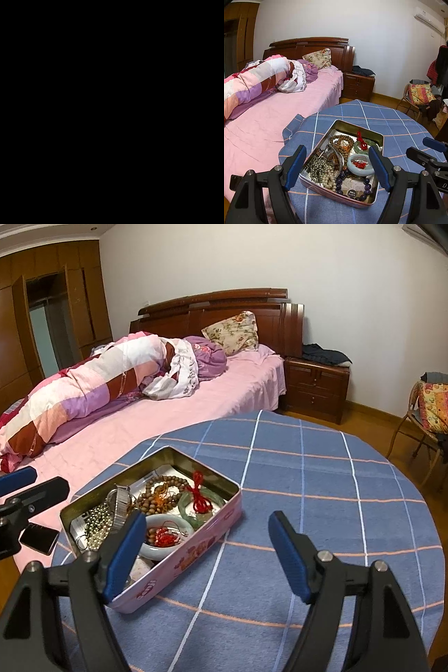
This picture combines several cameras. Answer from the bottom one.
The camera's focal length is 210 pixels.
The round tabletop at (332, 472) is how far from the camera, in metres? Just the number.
0.311
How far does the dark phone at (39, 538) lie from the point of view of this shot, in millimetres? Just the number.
349
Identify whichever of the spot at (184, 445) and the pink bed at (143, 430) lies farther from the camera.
pink bed at (143, 430)
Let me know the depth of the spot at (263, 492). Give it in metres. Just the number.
0.294
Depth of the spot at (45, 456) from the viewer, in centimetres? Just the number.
65.0
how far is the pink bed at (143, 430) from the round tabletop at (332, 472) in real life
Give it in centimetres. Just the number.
64.3
